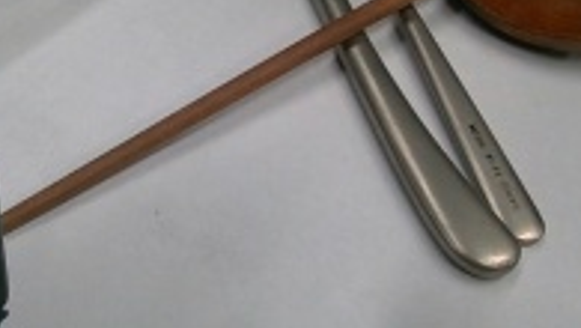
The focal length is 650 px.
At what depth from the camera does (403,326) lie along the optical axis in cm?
15.3

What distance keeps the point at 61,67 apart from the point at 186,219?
0.07m

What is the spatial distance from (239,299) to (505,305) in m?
0.06

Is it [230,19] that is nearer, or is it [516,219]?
[516,219]

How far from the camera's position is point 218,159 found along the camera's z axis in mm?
176

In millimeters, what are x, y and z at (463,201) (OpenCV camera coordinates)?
(44, 10, 170)

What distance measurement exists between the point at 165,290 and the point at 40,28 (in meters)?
0.10

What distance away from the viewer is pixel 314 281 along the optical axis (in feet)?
0.51

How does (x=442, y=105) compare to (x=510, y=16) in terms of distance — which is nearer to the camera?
(x=442, y=105)

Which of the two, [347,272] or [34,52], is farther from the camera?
[34,52]

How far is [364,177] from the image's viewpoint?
0.18 m

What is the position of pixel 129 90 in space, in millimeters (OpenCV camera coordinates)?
(-47, -21, 187)

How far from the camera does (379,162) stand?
7.23 inches

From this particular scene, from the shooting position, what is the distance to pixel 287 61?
0.20m

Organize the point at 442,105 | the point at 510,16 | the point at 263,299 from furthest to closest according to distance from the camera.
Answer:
the point at 510,16 → the point at 442,105 → the point at 263,299

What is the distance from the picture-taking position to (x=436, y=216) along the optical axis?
16.7cm

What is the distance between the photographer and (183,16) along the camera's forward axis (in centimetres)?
21.2

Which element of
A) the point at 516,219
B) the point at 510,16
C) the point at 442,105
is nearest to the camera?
the point at 516,219

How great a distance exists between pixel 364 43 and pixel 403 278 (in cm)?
8.0

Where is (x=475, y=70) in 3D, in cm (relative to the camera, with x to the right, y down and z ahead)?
(6.0, -3.1, 21.4)

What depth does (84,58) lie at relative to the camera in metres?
0.19

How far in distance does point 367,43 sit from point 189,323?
0.353 feet

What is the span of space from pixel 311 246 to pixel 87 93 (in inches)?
3.10
